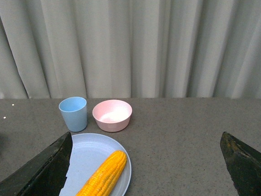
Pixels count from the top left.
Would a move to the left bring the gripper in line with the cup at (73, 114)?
yes
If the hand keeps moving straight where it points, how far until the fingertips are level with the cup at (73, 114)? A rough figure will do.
Roughly 13 inches ahead of the tips.
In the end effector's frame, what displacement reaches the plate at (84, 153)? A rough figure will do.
About 5 inches left, 11 inches down and 10 inches forward.
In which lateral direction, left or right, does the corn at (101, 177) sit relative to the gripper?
My answer: left.
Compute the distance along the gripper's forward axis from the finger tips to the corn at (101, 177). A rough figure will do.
Around 6 inches to go.
